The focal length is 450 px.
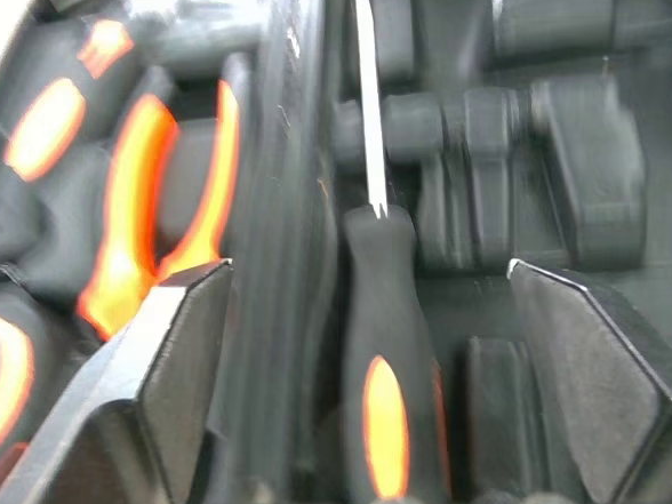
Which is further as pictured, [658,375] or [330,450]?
[330,450]

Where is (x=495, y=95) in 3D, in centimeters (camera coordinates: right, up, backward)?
(4.6, 4.6, -13.1)

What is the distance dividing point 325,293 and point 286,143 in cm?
4.9

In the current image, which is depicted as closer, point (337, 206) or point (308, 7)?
point (337, 206)

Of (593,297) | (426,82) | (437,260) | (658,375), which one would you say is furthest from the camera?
(426,82)

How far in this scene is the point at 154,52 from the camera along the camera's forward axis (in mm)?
180

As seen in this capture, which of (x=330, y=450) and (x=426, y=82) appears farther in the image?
(x=426, y=82)

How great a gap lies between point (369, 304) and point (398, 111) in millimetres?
61

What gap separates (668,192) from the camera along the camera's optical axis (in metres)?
0.12

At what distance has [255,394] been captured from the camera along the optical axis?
11.0cm

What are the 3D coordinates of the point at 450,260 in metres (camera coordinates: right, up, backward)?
(0.031, -0.002, -0.121)

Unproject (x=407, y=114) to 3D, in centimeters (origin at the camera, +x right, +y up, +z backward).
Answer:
(2.1, 4.1, -13.5)

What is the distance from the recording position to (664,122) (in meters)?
0.13

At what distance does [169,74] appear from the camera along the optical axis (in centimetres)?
17.5

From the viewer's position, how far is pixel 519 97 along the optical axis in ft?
0.43

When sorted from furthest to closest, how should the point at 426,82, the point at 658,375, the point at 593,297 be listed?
1. the point at 426,82
2. the point at 593,297
3. the point at 658,375

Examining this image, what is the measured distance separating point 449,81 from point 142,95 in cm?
11.5

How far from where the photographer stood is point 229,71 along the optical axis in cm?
16.6

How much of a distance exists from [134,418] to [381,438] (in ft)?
0.17

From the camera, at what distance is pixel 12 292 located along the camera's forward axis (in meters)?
0.15

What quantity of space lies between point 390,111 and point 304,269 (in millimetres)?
55

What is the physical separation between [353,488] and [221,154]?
10.4cm

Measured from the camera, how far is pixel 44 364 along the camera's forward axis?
0.13 m
